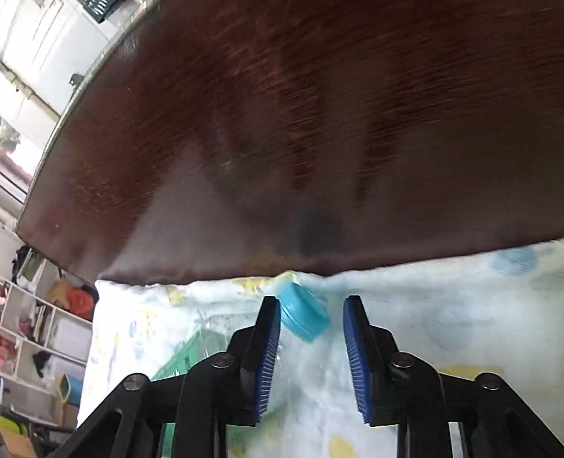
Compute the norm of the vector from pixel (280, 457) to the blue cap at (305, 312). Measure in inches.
About 3.7 inches.
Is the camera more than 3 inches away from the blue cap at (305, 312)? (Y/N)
Y.
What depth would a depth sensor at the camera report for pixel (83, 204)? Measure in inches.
About 6.0 inches.
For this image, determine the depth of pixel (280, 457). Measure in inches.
About 5.4 inches.
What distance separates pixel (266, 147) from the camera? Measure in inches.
About 3.6 inches.
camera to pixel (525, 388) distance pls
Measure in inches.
About 3.4 inches.
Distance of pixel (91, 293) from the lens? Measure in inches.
About 74.9 inches.
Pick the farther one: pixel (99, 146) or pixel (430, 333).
Pixel (430, 333).
